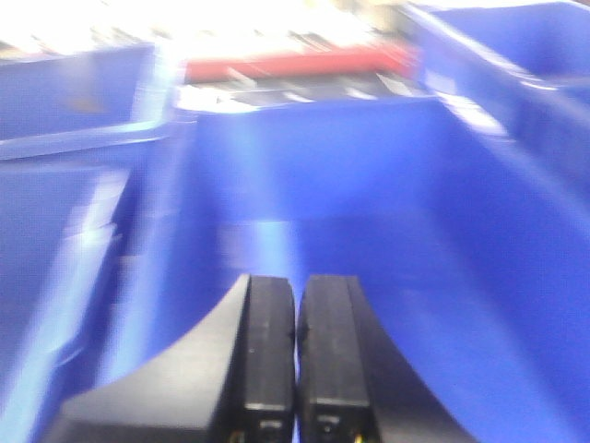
The surface at (433, 290) — depth? Report lengths in metres. Approx. 0.507 m.
Is the surface at (503, 34) nearer to the camera than the surface at (196, 296), or the other way round? The surface at (196, 296).
how far away is the surface at (136, 318) from the camera in this shot
Report lengths in metres. Approx. 0.270 m.
For this image, is the camera closer to the surface at (525, 14) or not, when compared with the surface at (458, 114)? Nope.
Please compute the straight-line distance between the surface at (136, 318) and the surface at (458, 114). Report lengths in metres. Approx. 0.459 m.
The surface at (71, 169) is how far from the camera? Report lengths in metres. Approx. 0.440 m.
How far is the surface at (503, 34) to the surface at (525, 14)? Report lengths in metres. Approx. 0.057 m.
